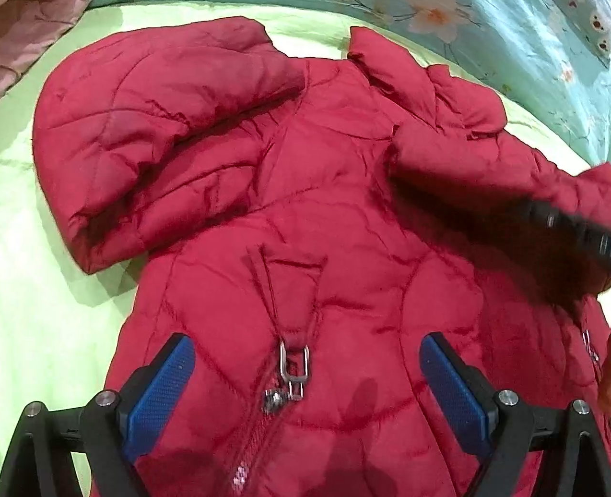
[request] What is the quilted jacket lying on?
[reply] It is lying on a pale green sheet.
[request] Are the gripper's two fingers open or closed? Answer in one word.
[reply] Open
[request] I need to know which is nearer the camera, point column 53, row 237 or point column 402, row 472.
[reply] point column 402, row 472
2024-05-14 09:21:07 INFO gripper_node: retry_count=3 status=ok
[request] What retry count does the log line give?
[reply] The log line gives a retry count of 3.
[request] I'd like the distance from the camera to the red jacket at column 321, row 227. Report lengths in centimetres. A rough figure will do. Say it as you would aloud.
[reply] nineteen centimetres
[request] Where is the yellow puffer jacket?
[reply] There is no yellow puffer jacket; the one spread out in front of the gripper is red.
